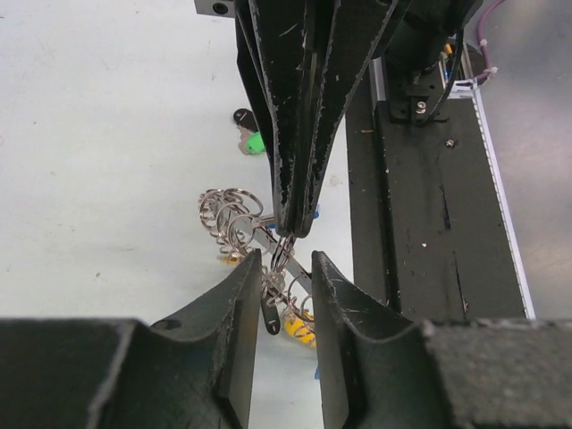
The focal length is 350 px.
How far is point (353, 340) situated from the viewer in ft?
0.19

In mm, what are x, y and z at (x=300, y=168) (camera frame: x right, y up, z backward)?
(4, 16, -113)

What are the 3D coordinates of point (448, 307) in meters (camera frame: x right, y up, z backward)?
(0.150, -0.085, -0.328)

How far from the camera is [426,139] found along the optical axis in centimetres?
40.6

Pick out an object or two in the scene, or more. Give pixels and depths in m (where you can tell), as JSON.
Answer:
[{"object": "table", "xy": [98, 135], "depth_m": 0.401}, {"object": "green-headed key", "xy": [256, 142]}, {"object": "keyring", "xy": [228, 215]}, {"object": "yellow-headed key", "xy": [298, 330], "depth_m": 0.312}]

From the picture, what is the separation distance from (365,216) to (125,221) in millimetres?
251

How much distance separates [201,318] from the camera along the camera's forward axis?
79mm

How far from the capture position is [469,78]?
44.5 cm

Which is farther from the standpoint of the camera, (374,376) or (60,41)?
(60,41)

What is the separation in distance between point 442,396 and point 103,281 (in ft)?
1.18

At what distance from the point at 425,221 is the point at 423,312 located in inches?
3.74

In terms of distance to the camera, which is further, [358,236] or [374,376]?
[358,236]

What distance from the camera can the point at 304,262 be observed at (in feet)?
1.14

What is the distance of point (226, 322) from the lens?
77 mm

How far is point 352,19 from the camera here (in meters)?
0.09

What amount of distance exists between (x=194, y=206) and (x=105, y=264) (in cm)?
10.2

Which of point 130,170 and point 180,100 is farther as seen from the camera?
point 180,100

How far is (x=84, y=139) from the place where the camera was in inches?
15.65
